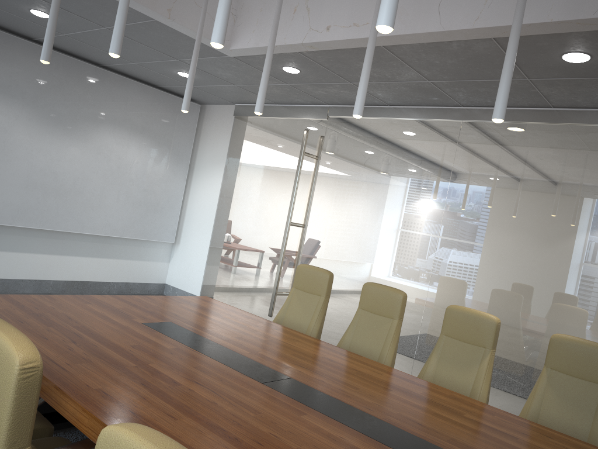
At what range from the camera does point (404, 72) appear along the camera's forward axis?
528 cm

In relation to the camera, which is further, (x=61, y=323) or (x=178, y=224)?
(x=178, y=224)

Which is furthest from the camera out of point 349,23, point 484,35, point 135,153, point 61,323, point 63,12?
point 135,153

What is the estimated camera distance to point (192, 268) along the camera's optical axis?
898 centimetres

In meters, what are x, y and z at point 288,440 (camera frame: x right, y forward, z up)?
(-0.05, 2.24, -0.93)

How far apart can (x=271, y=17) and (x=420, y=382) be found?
3.78m

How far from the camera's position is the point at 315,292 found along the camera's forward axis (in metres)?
5.01

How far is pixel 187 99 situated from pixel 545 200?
3819 millimetres

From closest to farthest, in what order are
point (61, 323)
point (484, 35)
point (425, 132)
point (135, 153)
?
point (61, 323)
point (484, 35)
point (425, 132)
point (135, 153)

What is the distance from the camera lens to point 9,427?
1.26 meters

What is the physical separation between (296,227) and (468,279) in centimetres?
264

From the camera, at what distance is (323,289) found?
16.3 feet

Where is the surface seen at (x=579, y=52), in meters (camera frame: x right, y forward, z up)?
(2.15, 3.96, 1.31)

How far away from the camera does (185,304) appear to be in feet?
15.1

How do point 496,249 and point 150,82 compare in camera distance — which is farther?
point 150,82

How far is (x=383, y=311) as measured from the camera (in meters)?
4.53

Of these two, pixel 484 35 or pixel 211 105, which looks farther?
pixel 211 105

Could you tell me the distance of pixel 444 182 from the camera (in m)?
6.20

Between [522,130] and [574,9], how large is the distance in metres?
2.37

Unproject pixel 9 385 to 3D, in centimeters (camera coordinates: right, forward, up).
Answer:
(-71, 126, -39)

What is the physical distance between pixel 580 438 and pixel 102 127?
7.13 metres

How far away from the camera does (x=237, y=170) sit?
850 cm

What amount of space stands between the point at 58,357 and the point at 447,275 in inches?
177
